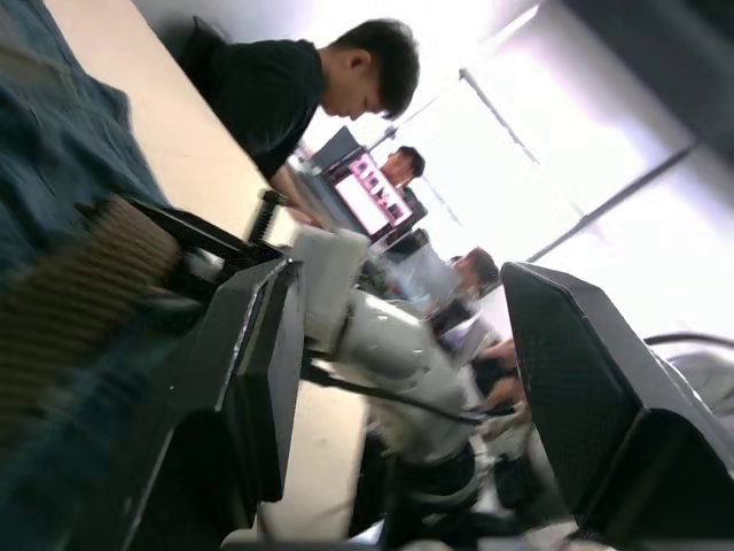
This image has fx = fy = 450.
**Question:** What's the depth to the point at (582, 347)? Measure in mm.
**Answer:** Looks like 66 millimetres.

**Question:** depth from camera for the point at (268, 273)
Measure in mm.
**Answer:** It's about 78 millimetres away.

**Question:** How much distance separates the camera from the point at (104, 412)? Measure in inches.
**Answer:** Depth: 8.2 inches.

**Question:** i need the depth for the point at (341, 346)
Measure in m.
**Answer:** Around 0.262 metres.

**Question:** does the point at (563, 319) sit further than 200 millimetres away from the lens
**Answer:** No

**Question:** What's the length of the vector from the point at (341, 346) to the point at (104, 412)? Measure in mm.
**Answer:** About 121 millimetres, straight-line.

